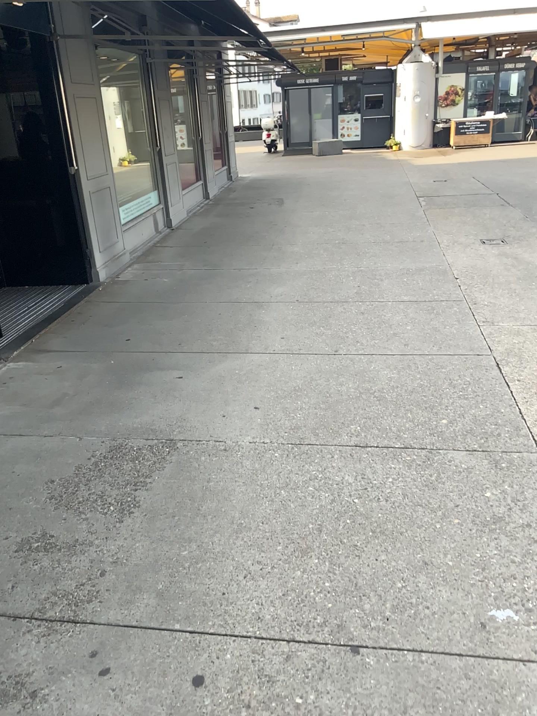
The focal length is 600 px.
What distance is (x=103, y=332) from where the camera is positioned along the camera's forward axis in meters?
4.42

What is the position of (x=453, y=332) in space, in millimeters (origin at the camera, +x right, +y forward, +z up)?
(1249, 4000, 116)

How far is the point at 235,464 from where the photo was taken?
106 inches

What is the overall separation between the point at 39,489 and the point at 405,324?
2.67m

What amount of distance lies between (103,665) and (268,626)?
491 millimetres

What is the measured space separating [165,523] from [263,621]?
63 centimetres

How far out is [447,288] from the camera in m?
4.91

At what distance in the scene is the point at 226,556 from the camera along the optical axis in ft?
6.96

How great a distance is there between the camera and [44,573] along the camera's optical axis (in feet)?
6.84

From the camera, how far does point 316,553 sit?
83.0 inches

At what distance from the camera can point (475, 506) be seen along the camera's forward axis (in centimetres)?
229

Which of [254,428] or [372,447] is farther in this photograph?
[254,428]

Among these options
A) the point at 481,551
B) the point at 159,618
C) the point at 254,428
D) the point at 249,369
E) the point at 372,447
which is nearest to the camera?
the point at 159,618

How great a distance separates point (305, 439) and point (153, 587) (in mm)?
1087

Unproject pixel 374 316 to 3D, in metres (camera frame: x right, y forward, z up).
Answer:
(0.79, 4.40, 0.25)

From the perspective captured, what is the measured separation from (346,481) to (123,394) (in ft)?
4.96

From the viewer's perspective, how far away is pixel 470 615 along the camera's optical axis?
5.94 feet

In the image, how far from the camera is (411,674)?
164cm

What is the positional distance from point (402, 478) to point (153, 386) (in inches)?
64.2

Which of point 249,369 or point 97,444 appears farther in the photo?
point 249,369

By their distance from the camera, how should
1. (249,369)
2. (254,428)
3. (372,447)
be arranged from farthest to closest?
(249,369)
(254,428)
(372,447)

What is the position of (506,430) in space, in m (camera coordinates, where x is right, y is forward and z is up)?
(1.12, 2.80, -0.38)

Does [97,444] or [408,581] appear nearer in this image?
[408,581]
